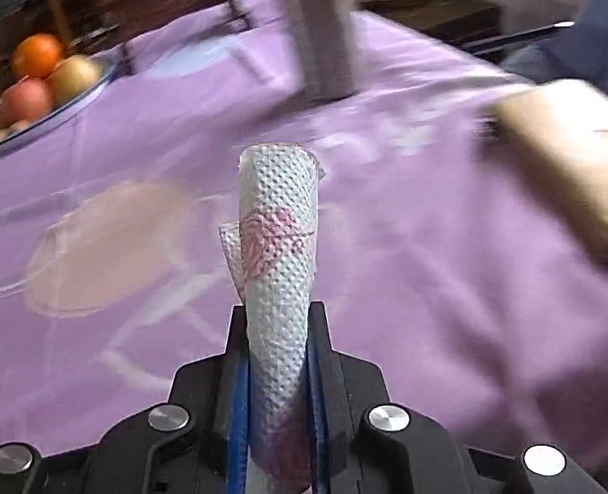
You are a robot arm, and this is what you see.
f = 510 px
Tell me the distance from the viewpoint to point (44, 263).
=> ~37.7 cm
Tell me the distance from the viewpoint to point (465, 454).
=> ~7.4 cm
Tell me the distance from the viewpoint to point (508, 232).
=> ~26.9 cm
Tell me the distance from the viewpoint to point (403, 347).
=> ~23.3 cm
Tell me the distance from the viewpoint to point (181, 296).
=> ~30.8 cm
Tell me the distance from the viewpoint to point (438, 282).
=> ~25.7 cm
